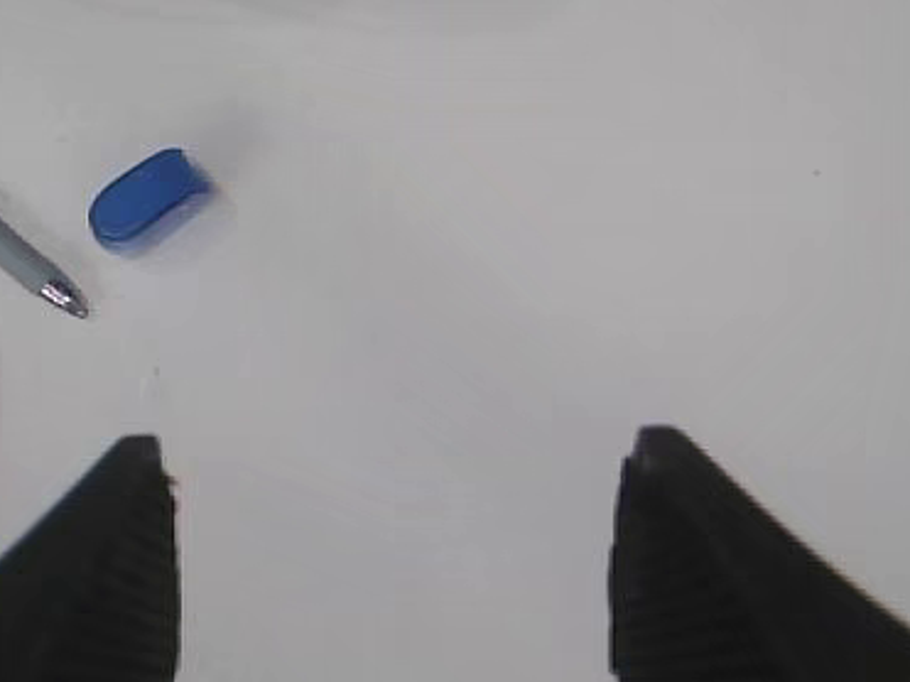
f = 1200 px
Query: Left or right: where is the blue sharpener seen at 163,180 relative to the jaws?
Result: left
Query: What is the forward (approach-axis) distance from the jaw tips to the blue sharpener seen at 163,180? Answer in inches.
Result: 10 inches
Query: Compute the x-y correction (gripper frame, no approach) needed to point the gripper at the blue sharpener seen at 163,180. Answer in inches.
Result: 3 inches to the left; 3 inches down
